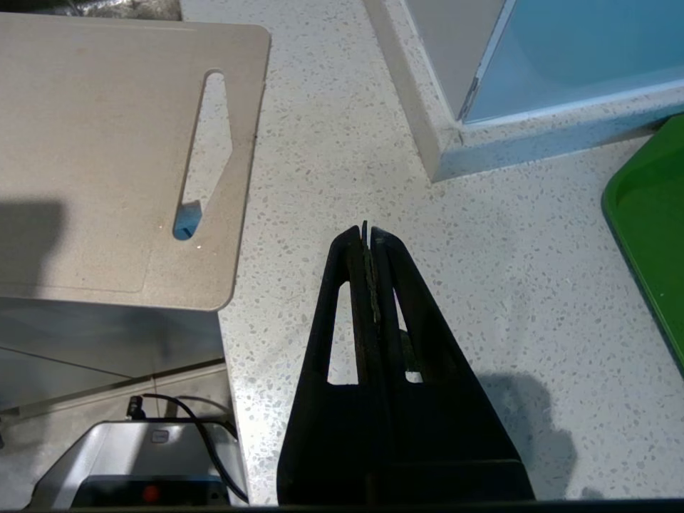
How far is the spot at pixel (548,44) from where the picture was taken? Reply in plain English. Close to 236 millimetres.
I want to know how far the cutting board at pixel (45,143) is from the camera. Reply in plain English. 338 millimetres.
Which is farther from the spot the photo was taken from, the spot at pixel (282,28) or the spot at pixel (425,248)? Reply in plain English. That's the spot at pixel (282,28).
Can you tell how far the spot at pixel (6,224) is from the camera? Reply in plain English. That's 316 millimetres.
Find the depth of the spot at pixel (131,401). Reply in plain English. Around 1090 millimetres.
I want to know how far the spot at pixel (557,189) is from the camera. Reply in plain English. It's about 328 millimetres away.
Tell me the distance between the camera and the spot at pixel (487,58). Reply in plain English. I'd estimate 236 millimetres.
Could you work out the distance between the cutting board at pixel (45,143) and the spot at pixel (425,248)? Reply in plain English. Close to 292 millimetres.
